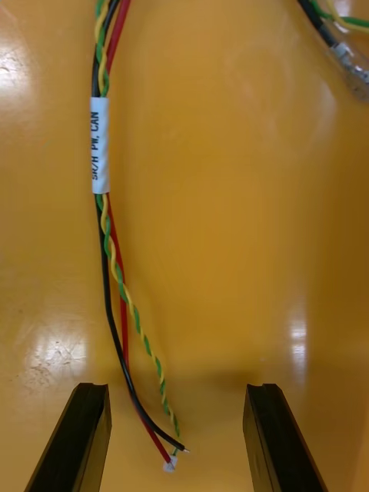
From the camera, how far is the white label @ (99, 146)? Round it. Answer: ~8 centimeters
